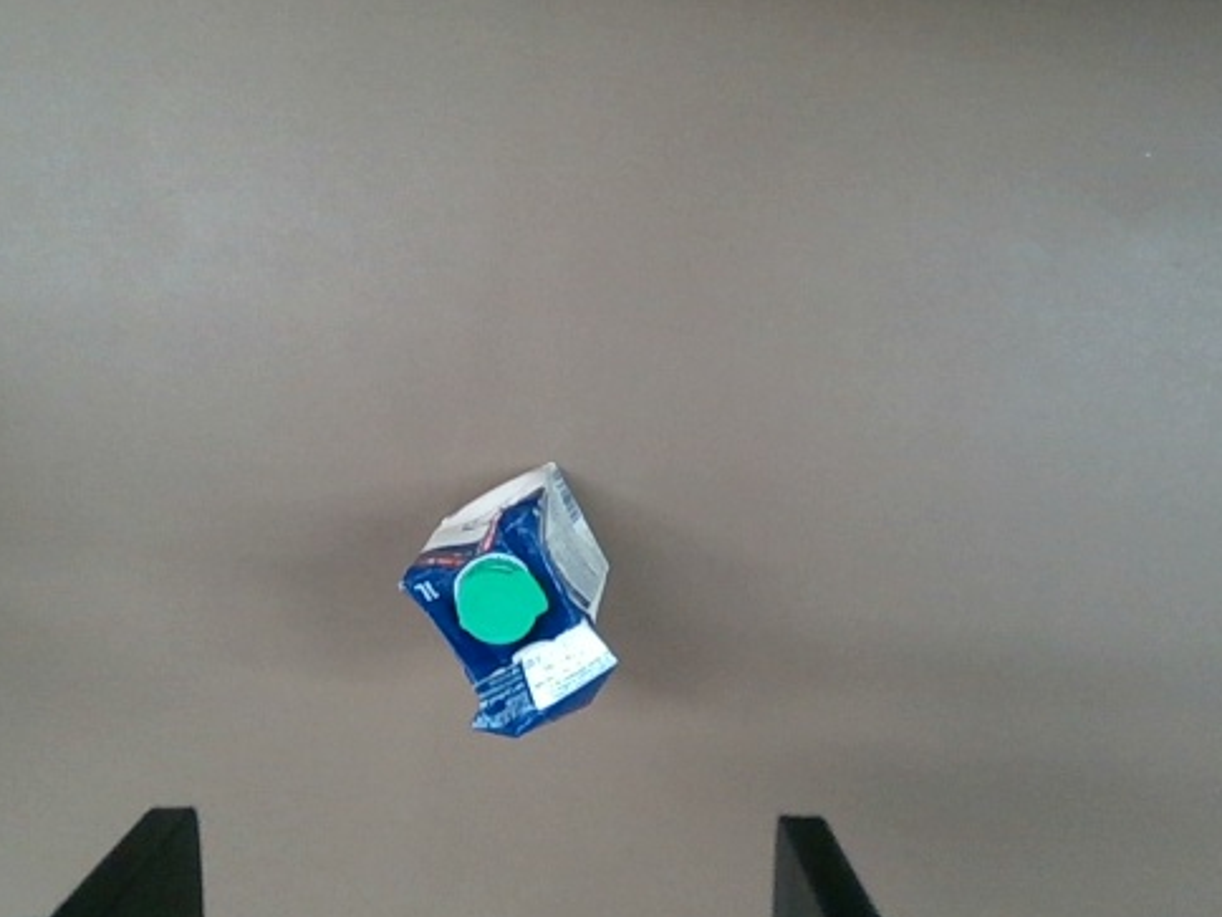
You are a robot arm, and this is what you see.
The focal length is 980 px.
| the green cap located at <501, 599> depth (from camera) | 37.1cm. |
| true width of the green cap located at <501, 599> | 3.4cm. |
